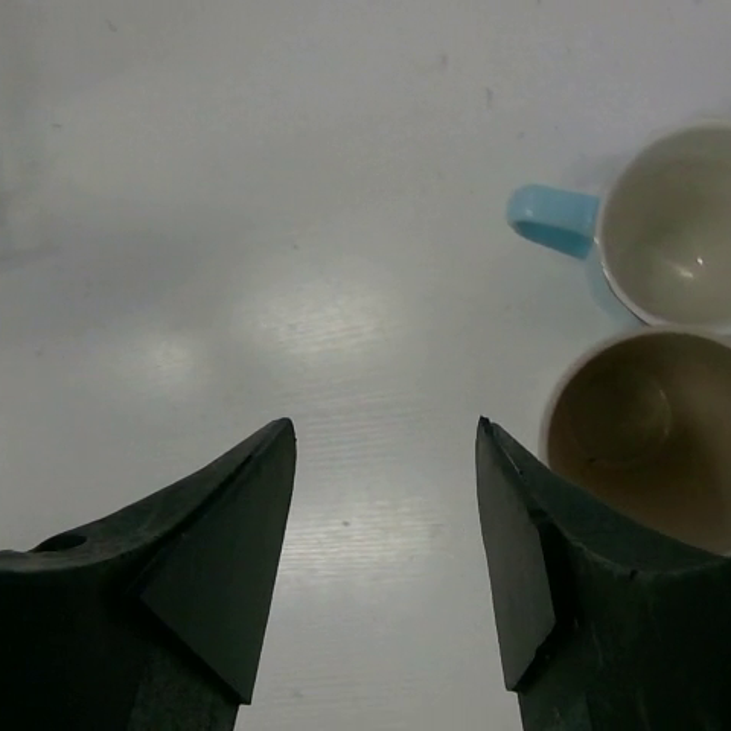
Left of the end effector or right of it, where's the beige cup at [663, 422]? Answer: right
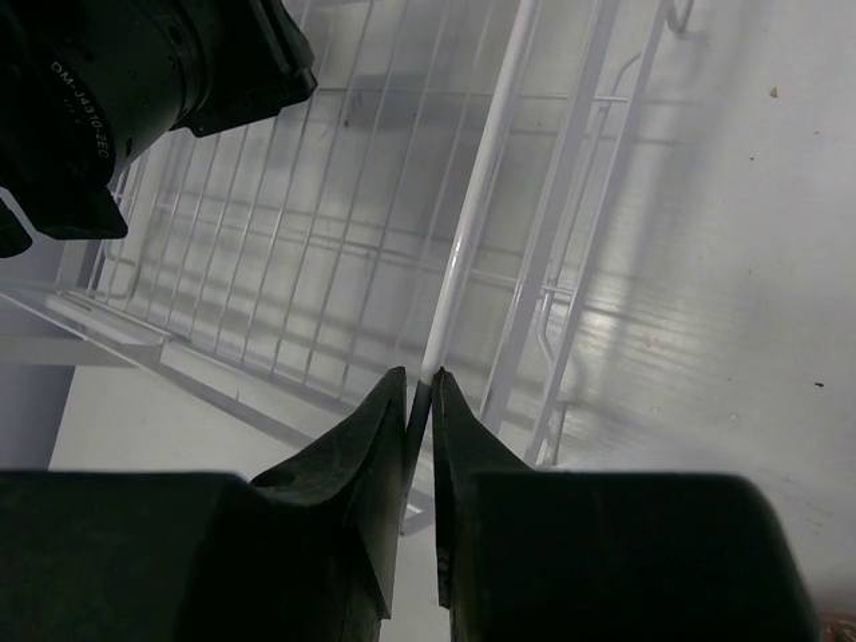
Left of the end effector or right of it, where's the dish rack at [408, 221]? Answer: left
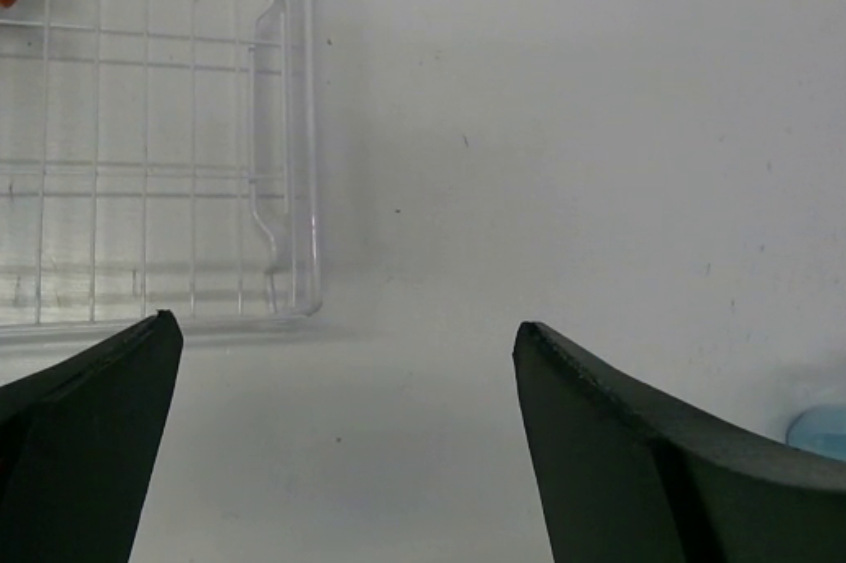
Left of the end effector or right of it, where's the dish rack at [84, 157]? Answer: left
